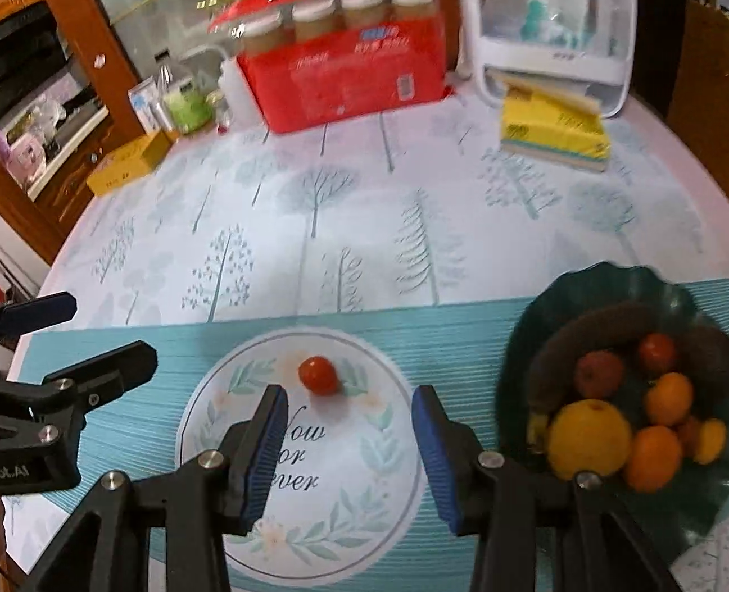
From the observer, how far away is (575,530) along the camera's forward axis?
5.2 cm

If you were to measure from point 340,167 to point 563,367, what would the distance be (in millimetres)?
327

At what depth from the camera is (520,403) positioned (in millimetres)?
193

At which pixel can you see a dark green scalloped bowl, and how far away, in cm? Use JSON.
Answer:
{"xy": [624, 286], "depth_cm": 22.4}

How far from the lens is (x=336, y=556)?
0.582 ft

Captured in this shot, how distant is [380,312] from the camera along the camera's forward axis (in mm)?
276

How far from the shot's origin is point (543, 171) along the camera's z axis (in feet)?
1.107

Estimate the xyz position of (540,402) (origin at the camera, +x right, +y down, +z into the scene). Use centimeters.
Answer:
(10.9, 6.5, 18.6)

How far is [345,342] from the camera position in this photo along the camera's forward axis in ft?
0.873

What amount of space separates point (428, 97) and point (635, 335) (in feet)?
1.396

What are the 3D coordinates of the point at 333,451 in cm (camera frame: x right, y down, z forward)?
(-2.1, 10.8, 22.1)

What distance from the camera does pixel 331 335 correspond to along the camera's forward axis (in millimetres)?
272

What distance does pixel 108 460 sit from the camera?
233 millimetres

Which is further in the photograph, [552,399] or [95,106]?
[95,106]

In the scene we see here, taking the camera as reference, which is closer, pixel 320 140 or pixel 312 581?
pixel 312 581

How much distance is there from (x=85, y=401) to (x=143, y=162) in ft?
1.937

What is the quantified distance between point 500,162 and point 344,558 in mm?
408

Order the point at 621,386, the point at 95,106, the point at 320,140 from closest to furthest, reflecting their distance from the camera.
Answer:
the point at 621,386 < the point at 320,140 < the point at 95,106
